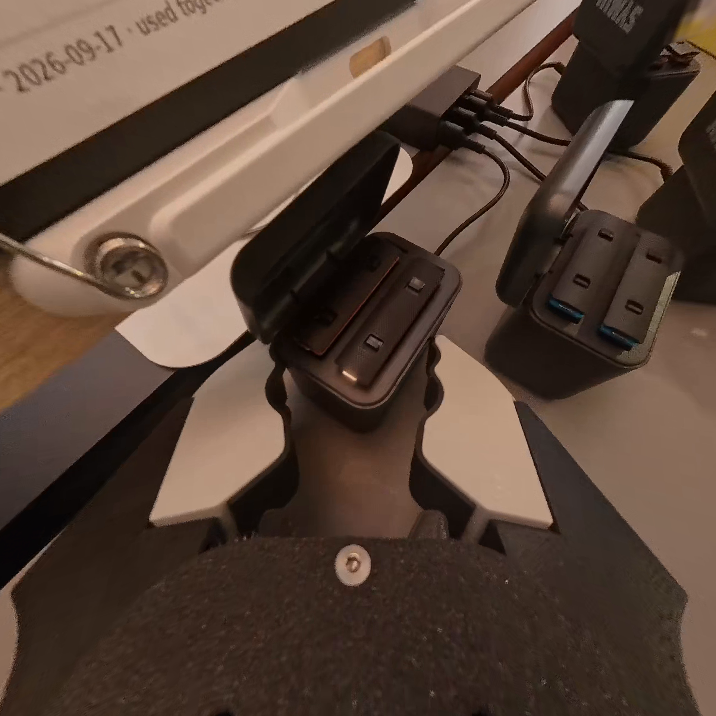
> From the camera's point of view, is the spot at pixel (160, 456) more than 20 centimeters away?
no
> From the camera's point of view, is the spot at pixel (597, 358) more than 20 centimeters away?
no
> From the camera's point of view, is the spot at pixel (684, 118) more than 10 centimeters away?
yes
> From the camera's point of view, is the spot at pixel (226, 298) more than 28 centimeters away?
no
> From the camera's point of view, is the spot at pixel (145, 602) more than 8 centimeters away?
no
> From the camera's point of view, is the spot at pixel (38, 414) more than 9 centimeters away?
yes
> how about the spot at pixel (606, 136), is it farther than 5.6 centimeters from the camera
yes
